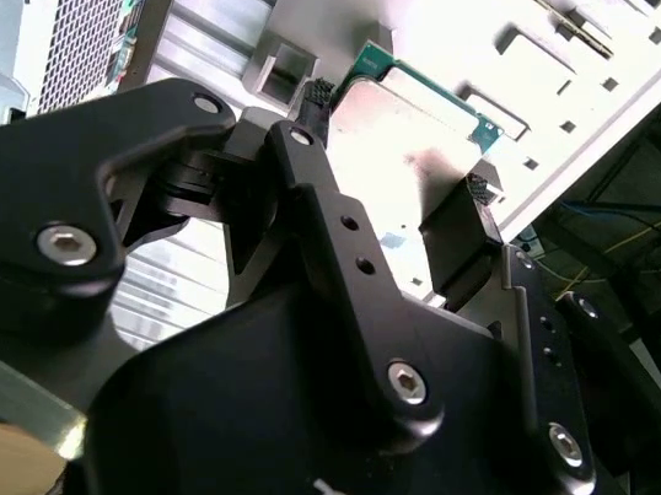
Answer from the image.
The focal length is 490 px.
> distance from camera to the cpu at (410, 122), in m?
approx. 0.145 metres
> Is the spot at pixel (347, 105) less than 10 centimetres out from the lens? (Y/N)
N
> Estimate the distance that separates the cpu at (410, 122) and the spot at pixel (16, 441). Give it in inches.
approx. 46.7 inches
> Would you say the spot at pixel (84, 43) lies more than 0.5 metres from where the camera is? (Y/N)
N
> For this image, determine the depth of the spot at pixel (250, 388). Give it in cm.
approx. 6.6 centimetres
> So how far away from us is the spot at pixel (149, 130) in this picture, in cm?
approx. 9.2 centimetres
